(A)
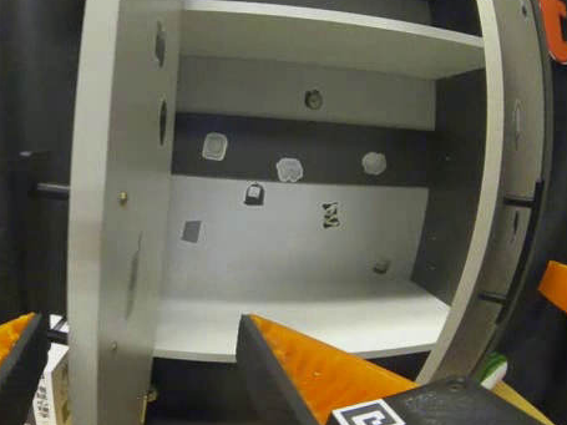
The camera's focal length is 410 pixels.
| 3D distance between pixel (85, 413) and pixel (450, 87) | 73.9cm |
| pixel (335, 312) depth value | 61.1cm |
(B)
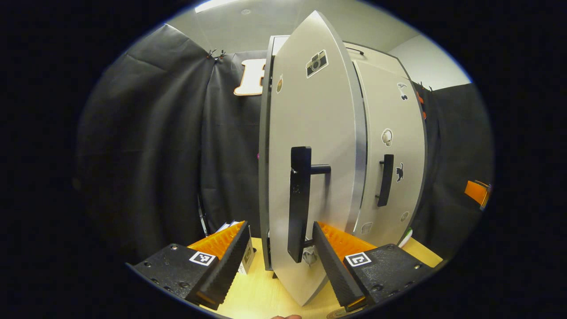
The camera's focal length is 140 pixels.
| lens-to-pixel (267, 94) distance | 31.3cm |
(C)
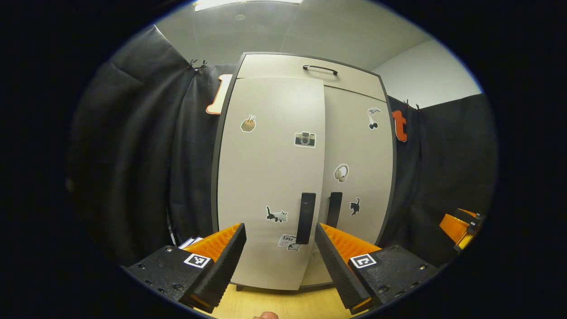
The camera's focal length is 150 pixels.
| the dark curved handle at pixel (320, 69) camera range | 37.2cm |
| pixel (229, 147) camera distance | 30.4cm |
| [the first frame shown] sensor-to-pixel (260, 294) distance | 65.6cm |
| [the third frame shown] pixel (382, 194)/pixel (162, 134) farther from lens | pixel (162, 134) |
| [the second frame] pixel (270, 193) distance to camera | 32.6cm |
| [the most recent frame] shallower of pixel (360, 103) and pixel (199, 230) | pixel (360, 103) |
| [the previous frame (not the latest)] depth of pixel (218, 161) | 68.9cm |
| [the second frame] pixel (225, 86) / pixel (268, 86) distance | 52.0cm |
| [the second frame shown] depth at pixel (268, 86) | 31.3cm |
